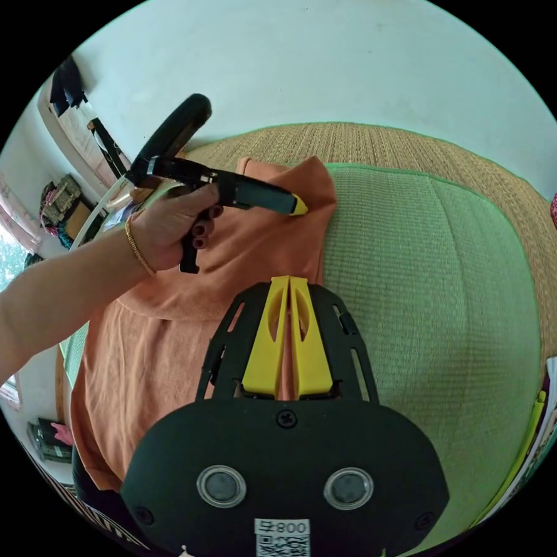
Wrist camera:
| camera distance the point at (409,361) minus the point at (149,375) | -5.8 cm. |
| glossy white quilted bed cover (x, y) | Glossy white quilted bed cover not visible. |
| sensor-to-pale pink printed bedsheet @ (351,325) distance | Not in frame. |
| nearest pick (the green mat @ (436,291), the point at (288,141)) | The green mat @ (436,291). |
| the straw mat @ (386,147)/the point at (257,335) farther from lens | The straw mat @ (386,147). |
